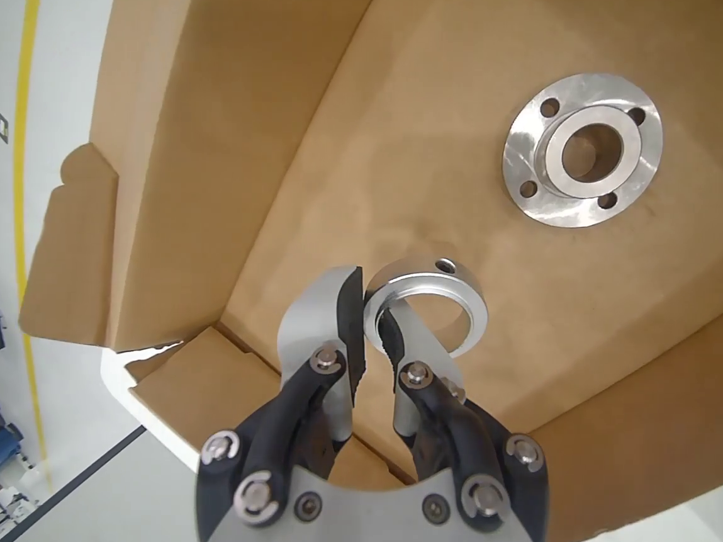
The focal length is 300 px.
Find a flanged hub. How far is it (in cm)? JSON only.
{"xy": [527, 169], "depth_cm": 11.9}
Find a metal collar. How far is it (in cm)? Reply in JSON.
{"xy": [420, 274], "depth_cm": 10.4}
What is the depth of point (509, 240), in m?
0.138
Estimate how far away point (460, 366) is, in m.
0.171
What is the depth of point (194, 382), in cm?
19.5
